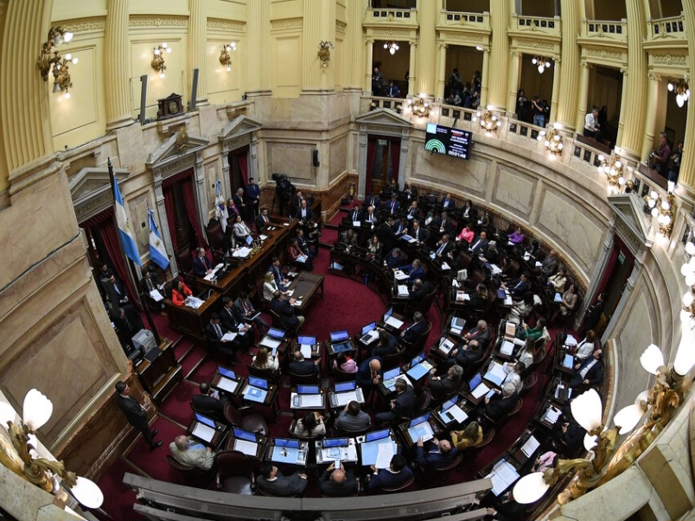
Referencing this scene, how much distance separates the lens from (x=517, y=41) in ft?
43.8

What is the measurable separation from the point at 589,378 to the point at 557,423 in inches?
56.3

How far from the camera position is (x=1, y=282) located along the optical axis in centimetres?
496

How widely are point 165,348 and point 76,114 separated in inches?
198

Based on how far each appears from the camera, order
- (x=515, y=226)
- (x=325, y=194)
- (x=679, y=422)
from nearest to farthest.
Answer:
(x=679, y=422)
(x=515, y=226)
(x=325, y=194)

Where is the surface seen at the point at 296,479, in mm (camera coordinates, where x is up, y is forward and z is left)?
(-3063, 6174, 718)

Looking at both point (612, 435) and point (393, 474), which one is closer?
point (612, 435)

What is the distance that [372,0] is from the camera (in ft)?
58.7

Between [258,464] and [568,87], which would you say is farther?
[568,87]

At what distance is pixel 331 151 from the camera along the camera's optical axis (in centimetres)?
1637

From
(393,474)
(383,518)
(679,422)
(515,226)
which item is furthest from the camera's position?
(515,226)

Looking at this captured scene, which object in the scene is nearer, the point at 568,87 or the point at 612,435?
the point at 612,435

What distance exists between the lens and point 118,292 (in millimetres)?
9590

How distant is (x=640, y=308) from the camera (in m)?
7.89

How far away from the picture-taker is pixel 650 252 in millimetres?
7693

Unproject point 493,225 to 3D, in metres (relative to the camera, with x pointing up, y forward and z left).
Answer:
(1.16, 14.95, -4.90)

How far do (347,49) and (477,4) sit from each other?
5725 mm

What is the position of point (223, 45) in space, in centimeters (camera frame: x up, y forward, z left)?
(651, 1339, 376)

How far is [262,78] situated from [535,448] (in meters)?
13.7

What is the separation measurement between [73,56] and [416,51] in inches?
450

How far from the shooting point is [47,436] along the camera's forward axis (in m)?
6.07

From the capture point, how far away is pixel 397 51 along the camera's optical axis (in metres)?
20.3

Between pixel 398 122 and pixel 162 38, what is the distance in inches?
335
